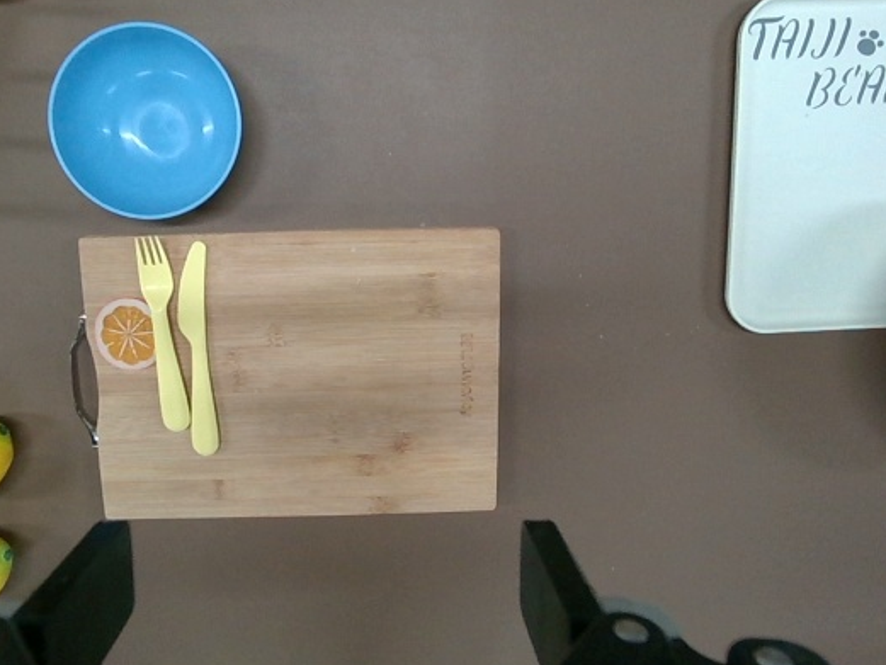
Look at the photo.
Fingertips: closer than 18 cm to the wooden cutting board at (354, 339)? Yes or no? No.
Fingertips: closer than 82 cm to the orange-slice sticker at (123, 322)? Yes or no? Yes.
